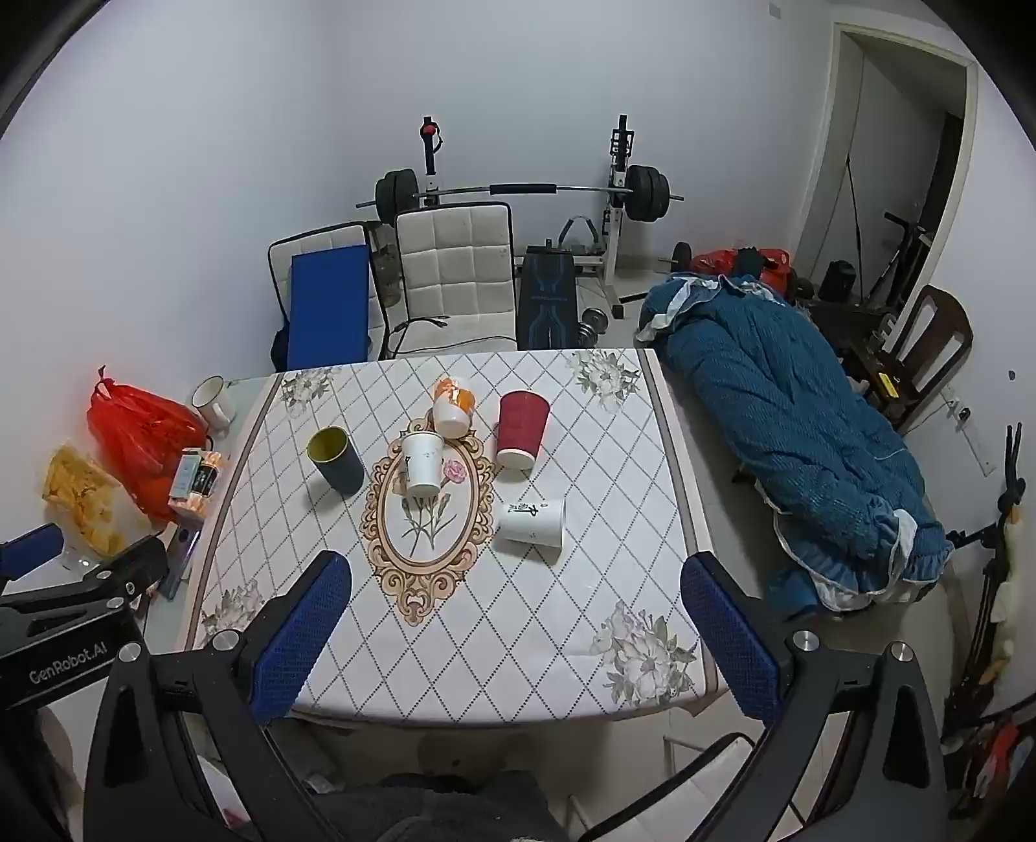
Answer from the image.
Tallying items from right to left across the image, does the green cup at 329,448 get tallied before the white paper cup at 537,521?
a) no b) yes
a) no
Suppose the green cup at 329,448 gets carried past the white paper cup at 537,521 to its far side. Would it go right or left across the image?
a) right b) left
a) right
